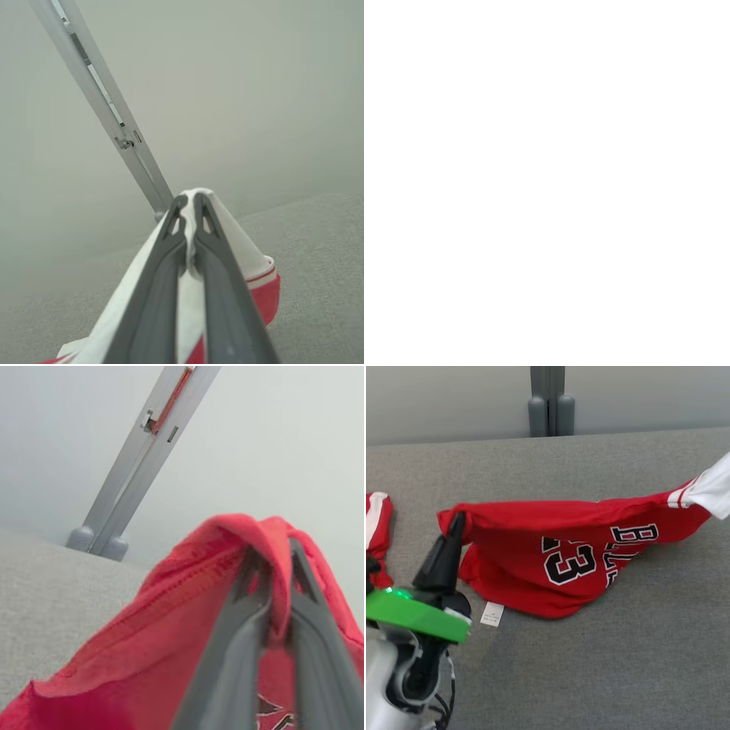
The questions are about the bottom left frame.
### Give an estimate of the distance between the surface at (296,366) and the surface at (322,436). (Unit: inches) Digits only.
6.3

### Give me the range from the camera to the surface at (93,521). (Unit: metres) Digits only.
0.748

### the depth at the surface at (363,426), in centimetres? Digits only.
71.2

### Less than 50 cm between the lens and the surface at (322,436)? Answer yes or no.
No.

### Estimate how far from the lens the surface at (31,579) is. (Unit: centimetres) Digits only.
36.4

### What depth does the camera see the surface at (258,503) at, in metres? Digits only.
0.780

